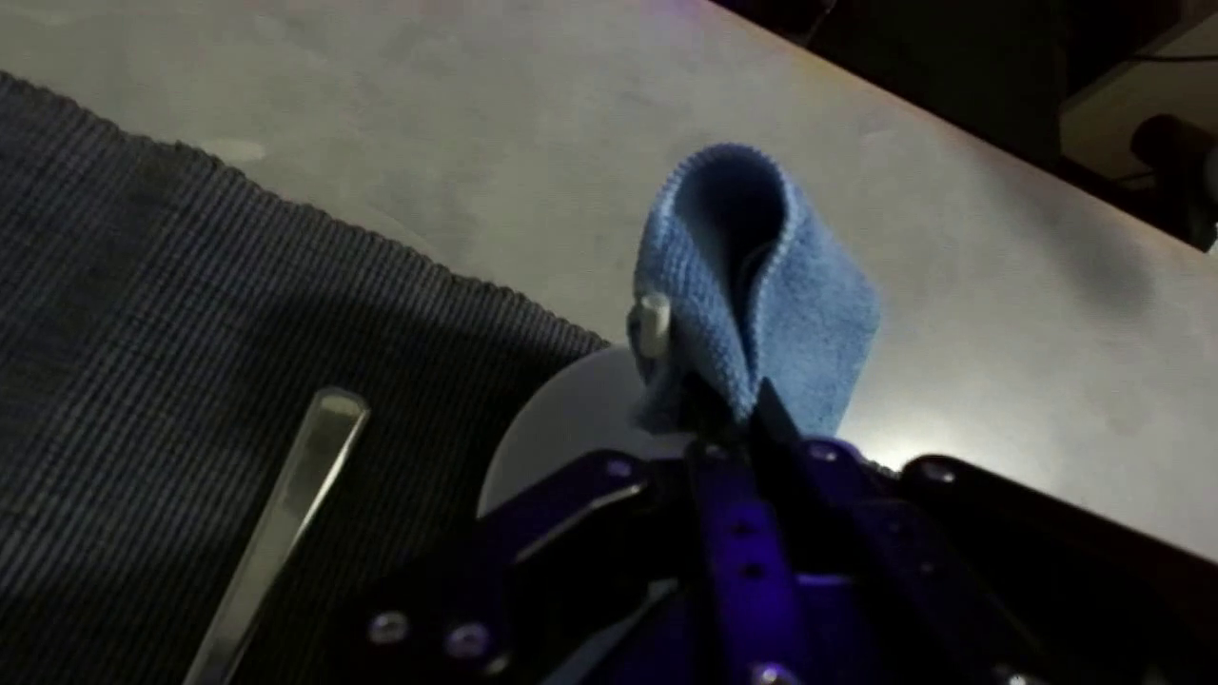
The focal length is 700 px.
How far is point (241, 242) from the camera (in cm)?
21.2
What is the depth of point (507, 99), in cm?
26.6
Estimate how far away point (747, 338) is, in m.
0.144
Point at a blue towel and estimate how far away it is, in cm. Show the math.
Pixel: (763, 283)
Opposite edges: (751, 411), (756, 150)
Apparent span = sqrt((756 - 751)^2 + (411 - 150)^2) = 261 px
True span ≈ 5.4 cm
Distance = focal length * true span / apparent span = 700 * 5.4 / 261 = 14.5 cm
